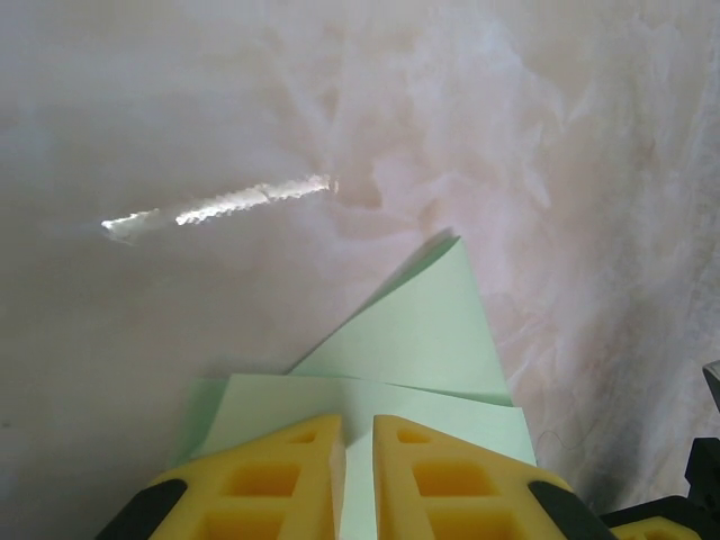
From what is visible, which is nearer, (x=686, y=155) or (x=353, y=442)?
(x=353, y=442)

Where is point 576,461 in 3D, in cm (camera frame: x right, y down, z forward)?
(8.9, 7.5, 17.4)

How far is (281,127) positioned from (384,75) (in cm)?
2.7

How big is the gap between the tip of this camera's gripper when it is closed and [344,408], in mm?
6

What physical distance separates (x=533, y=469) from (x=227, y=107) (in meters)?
0.07

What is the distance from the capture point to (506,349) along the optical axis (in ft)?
0.43

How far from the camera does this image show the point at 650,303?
0.666 feet

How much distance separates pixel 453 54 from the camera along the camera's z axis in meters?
0.10

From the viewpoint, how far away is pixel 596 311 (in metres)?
0.17

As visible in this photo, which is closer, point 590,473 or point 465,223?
point 465,223

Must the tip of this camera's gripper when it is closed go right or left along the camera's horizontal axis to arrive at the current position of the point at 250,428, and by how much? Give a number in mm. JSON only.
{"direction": "left", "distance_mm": 19}

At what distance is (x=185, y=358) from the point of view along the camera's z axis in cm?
7.1

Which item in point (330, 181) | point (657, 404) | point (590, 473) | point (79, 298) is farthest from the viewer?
point (657, 404)

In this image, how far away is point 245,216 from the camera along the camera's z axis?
0.245 feet

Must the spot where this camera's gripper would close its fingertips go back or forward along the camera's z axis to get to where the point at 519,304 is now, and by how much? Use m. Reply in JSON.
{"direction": "forward", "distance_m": 0.038}

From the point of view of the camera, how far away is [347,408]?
94 millimetres

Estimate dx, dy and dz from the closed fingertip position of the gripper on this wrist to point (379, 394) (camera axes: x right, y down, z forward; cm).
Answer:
(0.5, -0.7, 0.6)

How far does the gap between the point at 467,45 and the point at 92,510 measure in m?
0.12

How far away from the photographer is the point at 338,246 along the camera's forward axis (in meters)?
0.09

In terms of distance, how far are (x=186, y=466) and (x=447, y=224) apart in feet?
0.25

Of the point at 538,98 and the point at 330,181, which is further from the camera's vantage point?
the point at 538,98

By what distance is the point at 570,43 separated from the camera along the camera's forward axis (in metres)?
0.13

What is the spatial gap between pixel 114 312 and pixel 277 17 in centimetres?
5.4

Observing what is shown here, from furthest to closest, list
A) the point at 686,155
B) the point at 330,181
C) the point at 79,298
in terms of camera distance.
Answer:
the point at 686,155 → the point at 330,181 → the point at 79,298

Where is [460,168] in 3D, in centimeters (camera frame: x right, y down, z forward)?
(2.6, -2.6, 10.7)

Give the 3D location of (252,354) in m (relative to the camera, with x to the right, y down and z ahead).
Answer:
(-0.018, 0.014, 0.079)

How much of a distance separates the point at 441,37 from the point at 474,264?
0.06m
